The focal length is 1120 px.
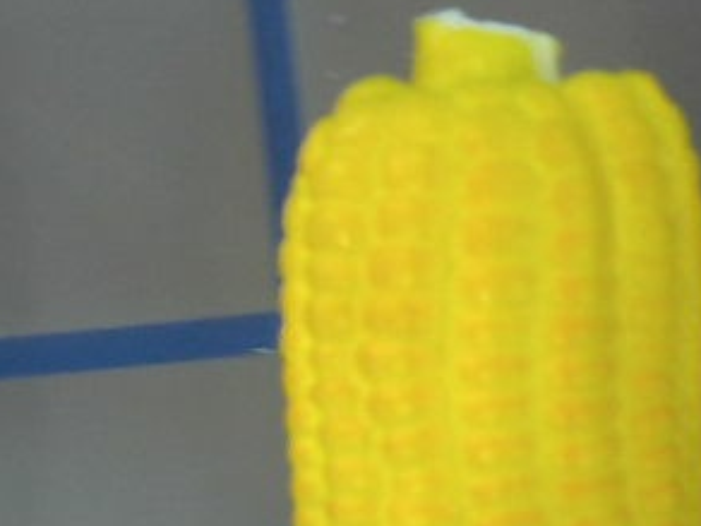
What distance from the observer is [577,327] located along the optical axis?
11.2 cm

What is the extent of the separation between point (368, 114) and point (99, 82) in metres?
0.204

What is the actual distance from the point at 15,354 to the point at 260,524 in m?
0.080

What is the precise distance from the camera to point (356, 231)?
11.7 cm

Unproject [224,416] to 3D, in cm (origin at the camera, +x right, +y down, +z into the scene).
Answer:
(-3.4, 4.1, 30.0)

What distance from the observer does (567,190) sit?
115 millimetres

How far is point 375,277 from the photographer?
115mm

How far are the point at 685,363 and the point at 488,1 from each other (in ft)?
0.675

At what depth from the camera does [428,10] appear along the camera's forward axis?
308mm

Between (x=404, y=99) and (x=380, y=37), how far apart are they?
19.1 cm

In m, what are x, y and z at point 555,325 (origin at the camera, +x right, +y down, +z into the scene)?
(0.021, 0.006, 0.111)

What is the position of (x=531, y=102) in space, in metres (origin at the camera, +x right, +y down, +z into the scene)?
(0.019, -0.017, 0.119)

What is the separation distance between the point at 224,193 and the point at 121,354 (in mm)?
51

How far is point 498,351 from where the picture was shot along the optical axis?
0.111 m

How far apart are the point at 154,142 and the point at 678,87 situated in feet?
0.464

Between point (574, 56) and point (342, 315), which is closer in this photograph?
point (342, 315)

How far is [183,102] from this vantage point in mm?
310

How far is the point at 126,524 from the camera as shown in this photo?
0.298 meters

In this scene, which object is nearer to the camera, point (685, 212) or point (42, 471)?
point (685, 212)

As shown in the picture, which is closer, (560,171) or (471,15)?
(560,171)

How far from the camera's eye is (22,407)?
0.995ft
